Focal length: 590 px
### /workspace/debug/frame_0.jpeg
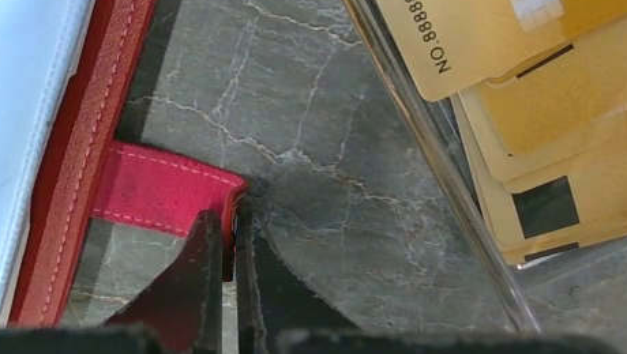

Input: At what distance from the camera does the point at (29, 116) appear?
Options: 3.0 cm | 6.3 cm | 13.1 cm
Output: 13.1 cm
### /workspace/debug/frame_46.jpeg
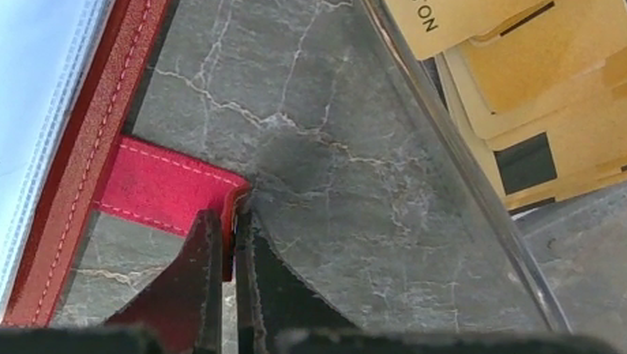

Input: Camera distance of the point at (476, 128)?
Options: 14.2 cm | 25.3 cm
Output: 14.2 cm
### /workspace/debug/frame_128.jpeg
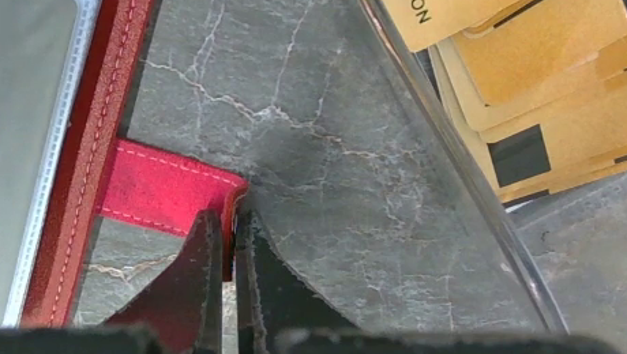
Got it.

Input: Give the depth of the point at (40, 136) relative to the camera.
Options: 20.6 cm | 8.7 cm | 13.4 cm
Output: 13.4 cm
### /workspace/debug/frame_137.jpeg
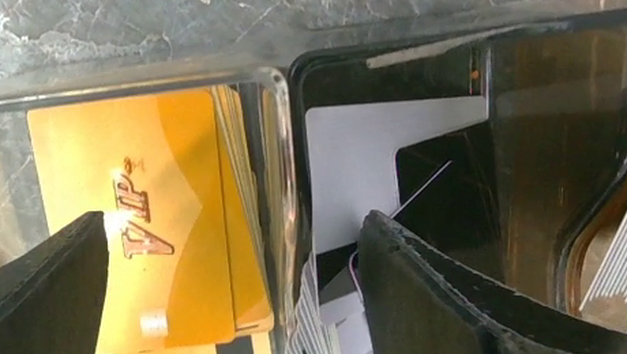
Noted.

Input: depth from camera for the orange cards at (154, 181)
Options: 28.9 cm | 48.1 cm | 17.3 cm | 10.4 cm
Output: 17.3 cm
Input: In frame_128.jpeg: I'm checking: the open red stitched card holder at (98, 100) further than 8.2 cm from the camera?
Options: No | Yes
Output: Yes
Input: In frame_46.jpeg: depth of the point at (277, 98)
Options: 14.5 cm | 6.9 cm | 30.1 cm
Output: 14.5 cm
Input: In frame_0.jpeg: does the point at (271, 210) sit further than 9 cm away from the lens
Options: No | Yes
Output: Yes
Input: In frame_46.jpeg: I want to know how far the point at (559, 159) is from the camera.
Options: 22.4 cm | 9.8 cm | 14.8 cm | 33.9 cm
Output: 14.8 cm
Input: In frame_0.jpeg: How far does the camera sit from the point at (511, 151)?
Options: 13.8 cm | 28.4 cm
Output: 13.8 cm
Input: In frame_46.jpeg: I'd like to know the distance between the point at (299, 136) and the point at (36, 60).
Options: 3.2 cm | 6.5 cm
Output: 6.5 cm
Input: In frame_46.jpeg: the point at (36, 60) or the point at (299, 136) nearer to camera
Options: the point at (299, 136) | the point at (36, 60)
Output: the point at (36, 60)
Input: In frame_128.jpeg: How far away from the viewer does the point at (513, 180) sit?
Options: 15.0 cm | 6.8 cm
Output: 15.0 cm
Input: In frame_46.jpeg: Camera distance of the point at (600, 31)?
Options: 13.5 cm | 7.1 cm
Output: 13.5 cm
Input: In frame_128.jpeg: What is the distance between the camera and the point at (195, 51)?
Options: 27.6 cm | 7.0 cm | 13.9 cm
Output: 13.9 cm
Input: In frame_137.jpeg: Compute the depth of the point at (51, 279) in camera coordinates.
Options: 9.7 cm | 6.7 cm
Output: 9.7 cm
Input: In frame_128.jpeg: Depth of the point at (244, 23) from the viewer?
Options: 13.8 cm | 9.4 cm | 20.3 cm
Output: 13.8 cm
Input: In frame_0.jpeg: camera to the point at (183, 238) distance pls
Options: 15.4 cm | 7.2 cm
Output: 15.4 cm
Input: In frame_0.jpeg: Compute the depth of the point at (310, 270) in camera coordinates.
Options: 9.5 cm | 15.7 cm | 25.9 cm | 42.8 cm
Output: 15.7 cm
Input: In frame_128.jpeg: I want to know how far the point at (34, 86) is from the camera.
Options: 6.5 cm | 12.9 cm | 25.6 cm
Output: 12.9 cm
